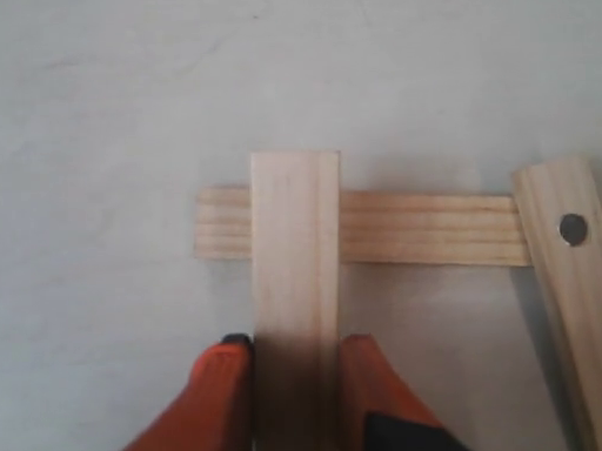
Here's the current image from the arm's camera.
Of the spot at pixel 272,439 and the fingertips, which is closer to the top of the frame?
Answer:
the fingertips
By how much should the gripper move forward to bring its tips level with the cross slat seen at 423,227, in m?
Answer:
0.033 m
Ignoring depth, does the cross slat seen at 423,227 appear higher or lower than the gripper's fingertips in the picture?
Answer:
higher
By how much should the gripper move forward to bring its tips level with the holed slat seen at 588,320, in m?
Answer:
0.016 m
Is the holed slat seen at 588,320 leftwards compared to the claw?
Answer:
no
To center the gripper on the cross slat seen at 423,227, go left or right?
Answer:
right
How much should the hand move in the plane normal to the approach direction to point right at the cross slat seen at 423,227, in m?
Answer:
right 0.031 m; up 0.021 m
